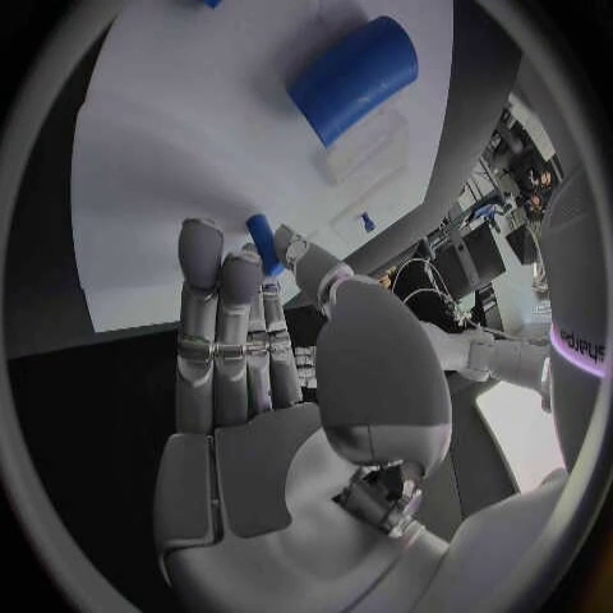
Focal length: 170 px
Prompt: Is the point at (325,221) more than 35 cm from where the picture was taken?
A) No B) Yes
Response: A)

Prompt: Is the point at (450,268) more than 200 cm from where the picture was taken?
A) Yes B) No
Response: B)

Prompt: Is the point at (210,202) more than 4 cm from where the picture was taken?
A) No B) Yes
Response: B)

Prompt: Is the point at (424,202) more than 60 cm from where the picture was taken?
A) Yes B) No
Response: B)

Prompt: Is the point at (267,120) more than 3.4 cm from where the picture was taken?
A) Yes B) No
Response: A)

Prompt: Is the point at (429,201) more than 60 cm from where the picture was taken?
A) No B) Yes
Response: A)

